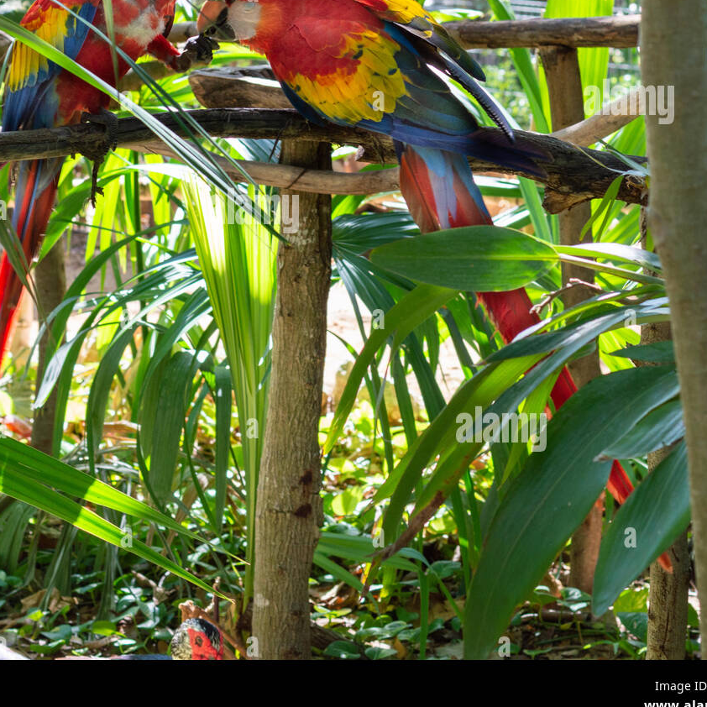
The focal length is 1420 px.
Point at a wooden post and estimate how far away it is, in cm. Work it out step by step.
Pixel: (573, 295)
Endpoints: (560, 46), (591, 592)
Span in pixels = sqrt((591 - 560)^2 + (592 - 46)^2) = 547 px
Real span: about 73.8 cm
Distance from the camera = focal length * real span / span in pixels = 1420 * 73.8 / 547 = 191.6 cm
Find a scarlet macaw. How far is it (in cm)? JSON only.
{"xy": [77, 97], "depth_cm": 158.8}
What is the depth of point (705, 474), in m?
0.929
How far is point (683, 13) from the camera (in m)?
0.912
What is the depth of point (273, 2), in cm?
152.8
